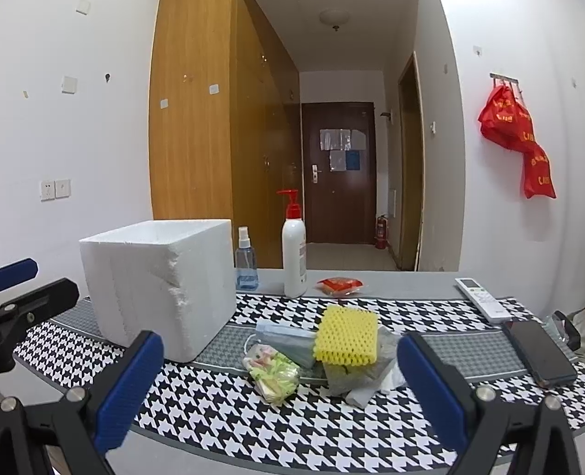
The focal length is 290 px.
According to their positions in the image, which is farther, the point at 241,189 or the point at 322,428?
the point at 241,189

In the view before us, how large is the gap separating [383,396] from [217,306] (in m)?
0.260

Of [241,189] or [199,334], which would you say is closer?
[199,334]

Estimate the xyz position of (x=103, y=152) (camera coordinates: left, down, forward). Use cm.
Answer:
(100.6, -47.7, 122.9)

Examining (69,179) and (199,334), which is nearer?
(199,334)

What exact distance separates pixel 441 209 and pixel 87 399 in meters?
1.875

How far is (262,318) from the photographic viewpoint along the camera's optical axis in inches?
17.68

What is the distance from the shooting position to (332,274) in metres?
0.646

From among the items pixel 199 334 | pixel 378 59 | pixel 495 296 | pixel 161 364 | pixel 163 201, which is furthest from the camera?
pixel 378 59

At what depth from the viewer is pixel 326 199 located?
3.986 metres

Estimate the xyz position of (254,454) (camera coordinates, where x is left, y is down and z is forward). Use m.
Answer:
(0.031, 0.187, 0.190)

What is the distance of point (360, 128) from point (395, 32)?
5.195 ft

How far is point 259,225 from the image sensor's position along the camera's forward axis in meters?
2.101

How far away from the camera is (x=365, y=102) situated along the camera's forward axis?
359.2cm

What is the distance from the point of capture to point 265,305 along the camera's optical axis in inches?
19.53

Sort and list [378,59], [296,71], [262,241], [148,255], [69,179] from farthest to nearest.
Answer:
[296,71] → [378,59] → [262,241] → [69,179] → [148,255]

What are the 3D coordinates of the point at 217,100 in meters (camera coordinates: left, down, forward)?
(0.427, -0.806, 1.475)

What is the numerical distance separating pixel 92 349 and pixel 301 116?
4.001 metres

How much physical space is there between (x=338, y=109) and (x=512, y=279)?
3.244 metres

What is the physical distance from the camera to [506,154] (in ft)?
3.697

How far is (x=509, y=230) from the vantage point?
3.937 feet

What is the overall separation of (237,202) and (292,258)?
1.223 m

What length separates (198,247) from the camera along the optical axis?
13.57 inches
